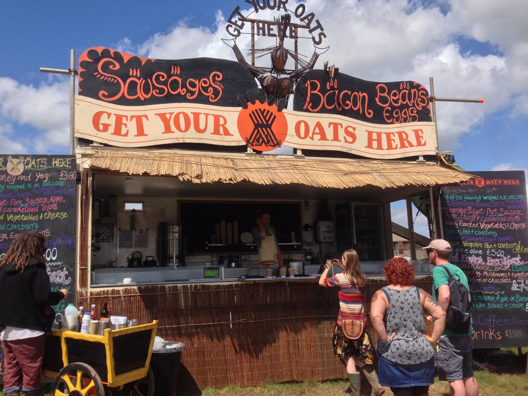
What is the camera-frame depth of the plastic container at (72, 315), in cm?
456.1
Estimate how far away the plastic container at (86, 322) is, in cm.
440.5
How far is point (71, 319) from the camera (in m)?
4.51
